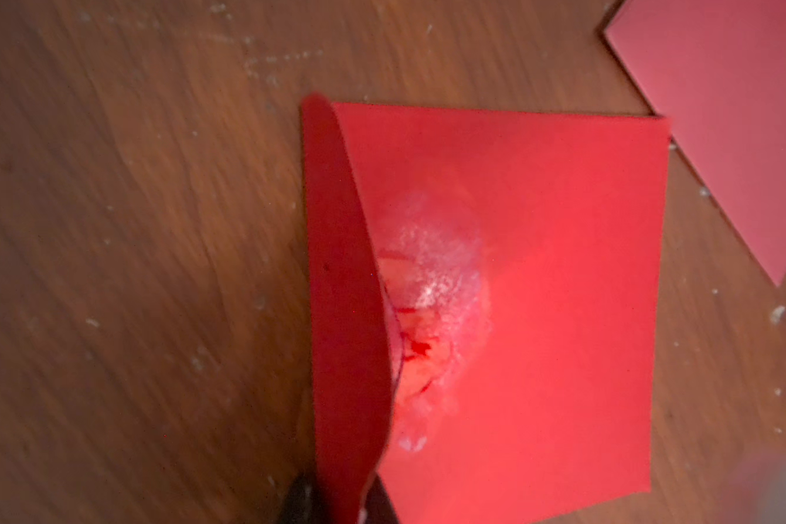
The red envelope at (547, 295) is positioned to the gripper's right.
Measured in the wrist cam image, the red envelope at (547, 295)'s vertical distance from the end effector's aim line is 2.9 cm up.
